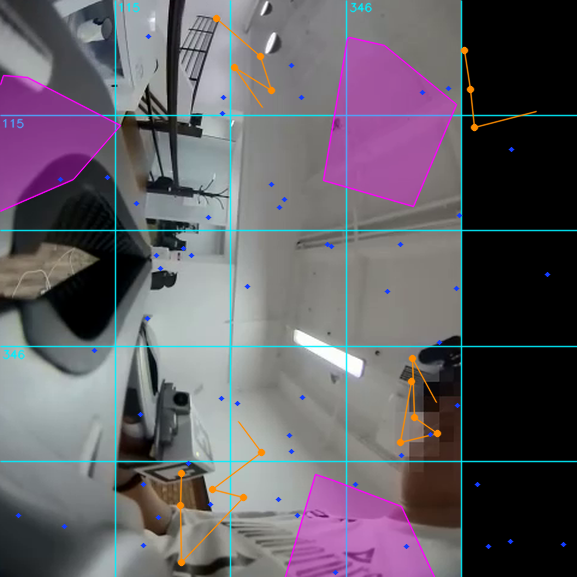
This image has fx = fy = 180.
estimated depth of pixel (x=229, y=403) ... 3.24 m
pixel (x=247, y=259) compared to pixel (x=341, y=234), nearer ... pixel (x=341, y=234)
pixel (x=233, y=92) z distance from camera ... 2.93 m
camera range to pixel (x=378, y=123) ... 1.45 m
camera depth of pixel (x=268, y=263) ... 3.41 m
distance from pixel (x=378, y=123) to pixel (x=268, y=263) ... 3.01 m
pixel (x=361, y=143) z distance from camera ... 1.74 m
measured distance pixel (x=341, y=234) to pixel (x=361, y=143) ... 1.44 m
